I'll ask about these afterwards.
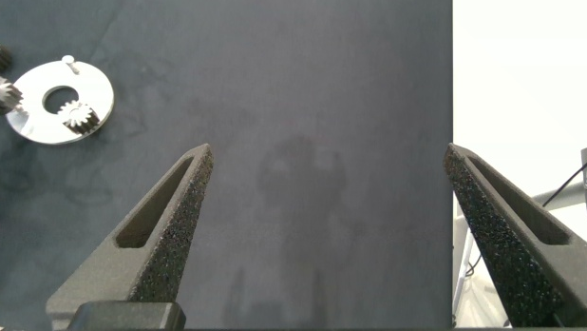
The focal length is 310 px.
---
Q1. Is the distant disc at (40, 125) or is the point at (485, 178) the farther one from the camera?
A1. the distant disc at (40, 125)

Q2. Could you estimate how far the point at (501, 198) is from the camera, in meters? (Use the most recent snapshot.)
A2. around 0.093 meters

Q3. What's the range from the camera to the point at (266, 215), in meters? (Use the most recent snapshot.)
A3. around 0.446 meters

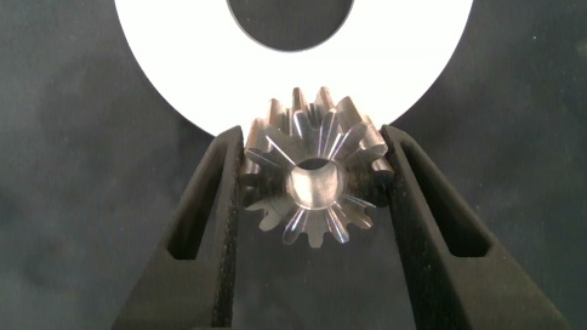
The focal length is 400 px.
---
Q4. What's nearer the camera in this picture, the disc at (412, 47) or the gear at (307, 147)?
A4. the gear

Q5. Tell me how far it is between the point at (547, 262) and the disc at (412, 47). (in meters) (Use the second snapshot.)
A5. around 0.134 meters

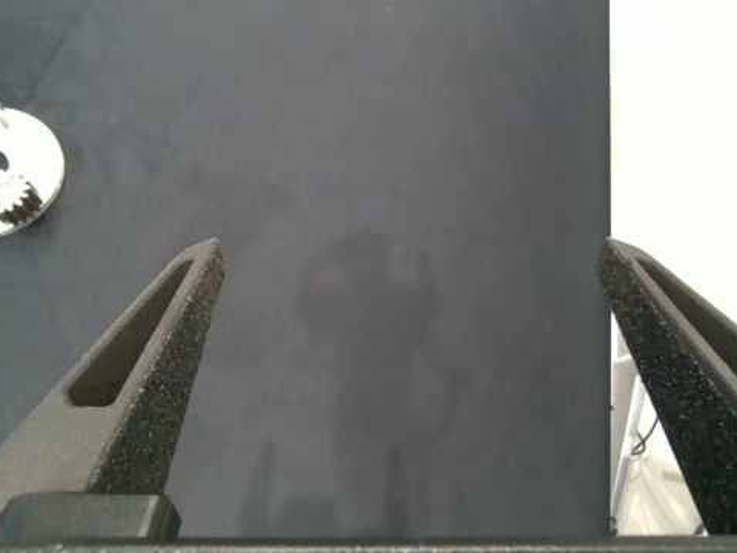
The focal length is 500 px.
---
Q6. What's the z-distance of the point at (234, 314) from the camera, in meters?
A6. around 0.449 meters

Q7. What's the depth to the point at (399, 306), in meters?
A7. around 0.473 meters

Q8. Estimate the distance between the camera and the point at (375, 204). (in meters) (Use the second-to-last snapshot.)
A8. around 0.113 meters

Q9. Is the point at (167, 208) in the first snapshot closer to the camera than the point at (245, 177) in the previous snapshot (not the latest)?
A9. yep

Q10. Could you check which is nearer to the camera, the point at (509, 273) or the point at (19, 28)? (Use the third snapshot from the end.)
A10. the point at (509, 273)

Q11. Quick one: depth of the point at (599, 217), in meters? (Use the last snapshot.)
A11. around 0.539 meters

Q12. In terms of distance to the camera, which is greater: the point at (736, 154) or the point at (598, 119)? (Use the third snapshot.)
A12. the point at (736, 154)

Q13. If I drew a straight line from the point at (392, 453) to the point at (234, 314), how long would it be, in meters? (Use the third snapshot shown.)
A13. around 0.185 meters

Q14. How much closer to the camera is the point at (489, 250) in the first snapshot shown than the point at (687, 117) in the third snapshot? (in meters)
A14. 0.710 meters

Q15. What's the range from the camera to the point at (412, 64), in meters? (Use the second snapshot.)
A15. around 0.159 meters

